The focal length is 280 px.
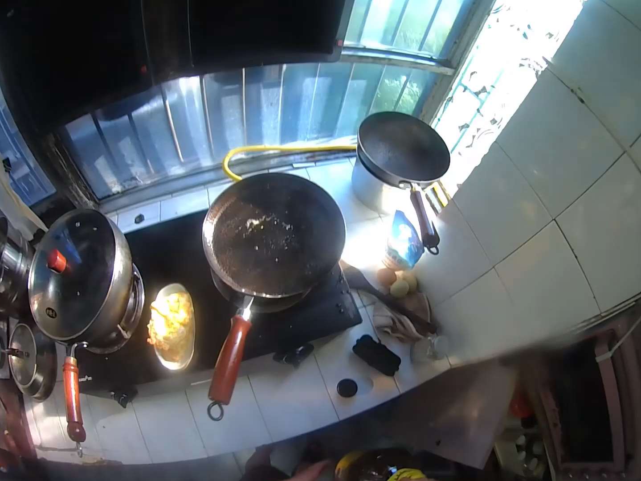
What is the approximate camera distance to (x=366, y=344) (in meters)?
0.552

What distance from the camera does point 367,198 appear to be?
0.780 metres

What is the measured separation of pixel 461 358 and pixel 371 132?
1.992 feet

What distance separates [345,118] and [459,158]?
0.381 metres

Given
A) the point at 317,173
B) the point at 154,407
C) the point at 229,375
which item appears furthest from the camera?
the point at 317,173

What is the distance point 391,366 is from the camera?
21.18 inches

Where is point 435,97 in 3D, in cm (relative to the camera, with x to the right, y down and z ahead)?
(36.4, -47.1, 74.8)

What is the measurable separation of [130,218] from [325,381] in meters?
0.686

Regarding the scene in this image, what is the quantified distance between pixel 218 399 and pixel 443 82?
96.0 centimetres

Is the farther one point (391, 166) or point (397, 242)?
point (391, 166)

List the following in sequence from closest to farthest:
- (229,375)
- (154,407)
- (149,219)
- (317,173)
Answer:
(229,375), (154,407), (149,219), (317,173)

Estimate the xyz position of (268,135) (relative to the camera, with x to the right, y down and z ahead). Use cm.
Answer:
(-15.2, -30.2, 74.2)

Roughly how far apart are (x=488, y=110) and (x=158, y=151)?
2.979 feet

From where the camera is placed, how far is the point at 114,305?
1.244 ft

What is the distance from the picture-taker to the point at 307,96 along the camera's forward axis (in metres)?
0.691

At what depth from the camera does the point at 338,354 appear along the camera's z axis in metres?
0.557

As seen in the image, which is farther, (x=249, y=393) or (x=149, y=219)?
(x=149, y=219)

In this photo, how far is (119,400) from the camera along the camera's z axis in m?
0.380

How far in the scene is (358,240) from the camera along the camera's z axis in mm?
726

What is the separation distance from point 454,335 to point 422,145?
0.487 m

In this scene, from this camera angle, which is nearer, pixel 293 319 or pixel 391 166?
pixel 293 319

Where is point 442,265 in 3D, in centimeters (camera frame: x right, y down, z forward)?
(25.5, 5.1, 53.7)

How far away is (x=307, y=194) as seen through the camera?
0.615 m
